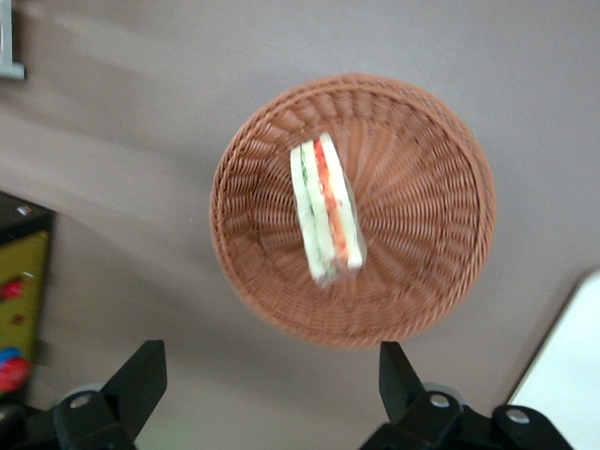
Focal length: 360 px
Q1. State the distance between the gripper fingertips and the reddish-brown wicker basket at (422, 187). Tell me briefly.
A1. Measured at the fingertips, my distance to the reddish-brown wicker basket at (422, 187) is 29 centimeters.

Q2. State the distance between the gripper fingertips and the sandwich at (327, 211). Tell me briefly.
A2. Measured at the fingertips, my distance to the sandwich at (327, 211) is 19 centimeters.

